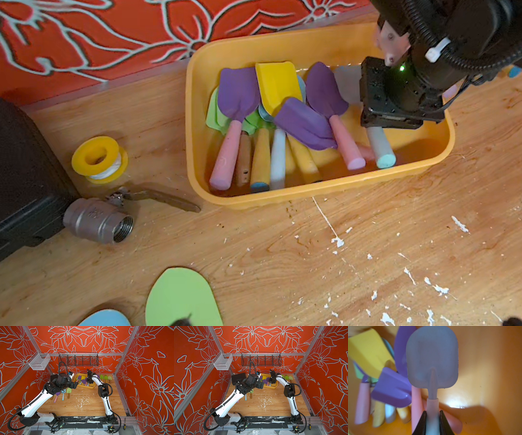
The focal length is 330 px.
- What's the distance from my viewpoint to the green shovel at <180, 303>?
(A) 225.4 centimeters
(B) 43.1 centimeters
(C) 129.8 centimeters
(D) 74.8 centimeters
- (B)
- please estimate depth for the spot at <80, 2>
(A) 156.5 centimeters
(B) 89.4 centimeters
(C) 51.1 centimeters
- (C)
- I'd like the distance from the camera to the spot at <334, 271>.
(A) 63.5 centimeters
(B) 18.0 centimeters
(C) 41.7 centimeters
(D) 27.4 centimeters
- (C)
